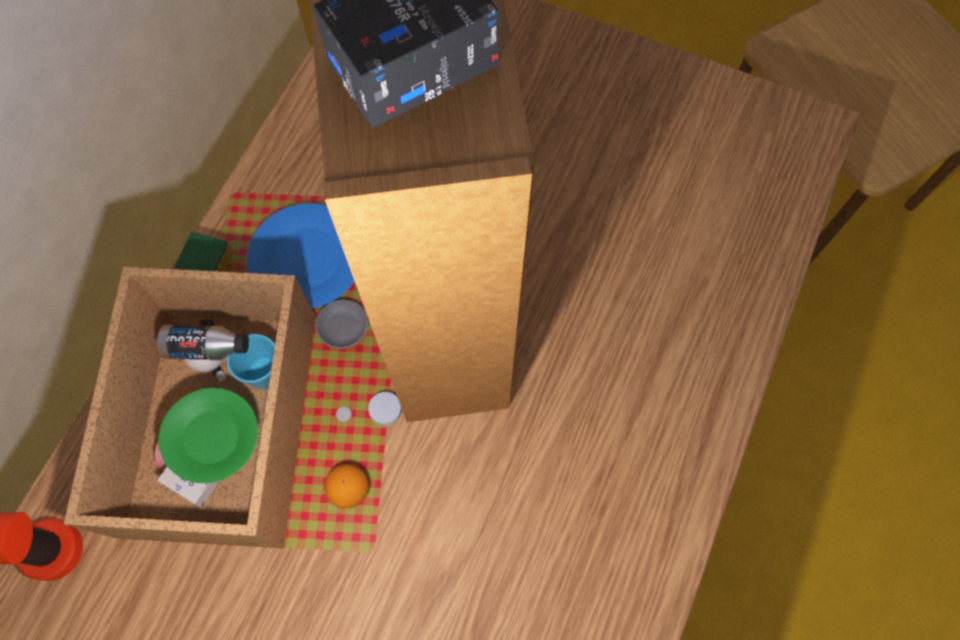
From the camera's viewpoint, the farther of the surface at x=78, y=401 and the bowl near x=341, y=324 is the surface at x=78, y=401.
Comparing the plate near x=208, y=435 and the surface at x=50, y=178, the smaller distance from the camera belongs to the plate near x=208, y=435.
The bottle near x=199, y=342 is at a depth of 1.26 m.
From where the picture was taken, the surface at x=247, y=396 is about 1.36 m away.
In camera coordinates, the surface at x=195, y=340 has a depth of 1.26 m.
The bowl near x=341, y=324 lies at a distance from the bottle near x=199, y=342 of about 0.24 m.
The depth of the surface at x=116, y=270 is 1.76 m.
